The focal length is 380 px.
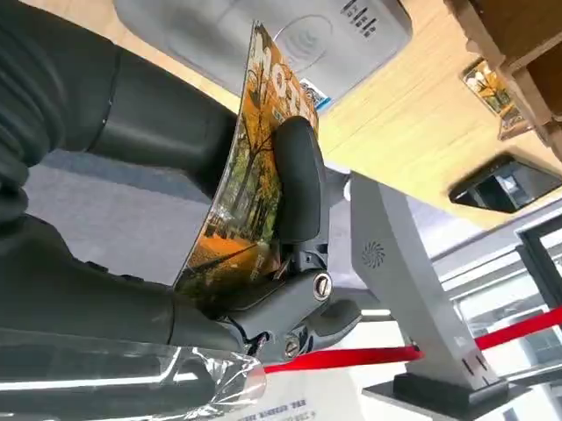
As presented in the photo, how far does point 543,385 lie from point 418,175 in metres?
3.583

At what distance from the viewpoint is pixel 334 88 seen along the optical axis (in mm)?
202

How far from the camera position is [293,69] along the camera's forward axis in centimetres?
18.5

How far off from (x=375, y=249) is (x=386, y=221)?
0.102 meters

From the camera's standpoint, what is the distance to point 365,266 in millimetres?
1284

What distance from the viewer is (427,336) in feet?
3.620

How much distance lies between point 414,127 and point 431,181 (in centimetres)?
10.5

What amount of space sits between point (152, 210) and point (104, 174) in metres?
0.262

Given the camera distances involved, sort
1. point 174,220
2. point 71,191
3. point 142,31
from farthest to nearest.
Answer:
point 174,220 > point 71,191 > point 142,31

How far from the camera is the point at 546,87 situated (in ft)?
0.365

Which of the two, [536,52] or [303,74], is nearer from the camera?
[536,52]

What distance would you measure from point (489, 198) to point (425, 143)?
16.7 centimetres

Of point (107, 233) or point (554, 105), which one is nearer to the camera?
point (554, 105)

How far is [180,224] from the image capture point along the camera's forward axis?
1.614 m

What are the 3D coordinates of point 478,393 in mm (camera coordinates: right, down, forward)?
(527, 489, 985)

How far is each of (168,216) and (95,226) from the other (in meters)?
0.268

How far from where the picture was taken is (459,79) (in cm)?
26.4

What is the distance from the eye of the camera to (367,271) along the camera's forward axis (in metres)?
1.273

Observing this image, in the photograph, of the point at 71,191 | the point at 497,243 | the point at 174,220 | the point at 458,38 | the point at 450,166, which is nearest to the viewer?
the point at 458,38

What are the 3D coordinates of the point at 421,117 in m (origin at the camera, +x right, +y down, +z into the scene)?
(0.110, -0.072, 0.291)

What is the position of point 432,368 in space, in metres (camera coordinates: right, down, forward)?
(0.438, 0.458, 1.075)

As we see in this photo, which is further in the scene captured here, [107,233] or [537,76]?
[107,233]

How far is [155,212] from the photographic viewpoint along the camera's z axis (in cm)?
149.9
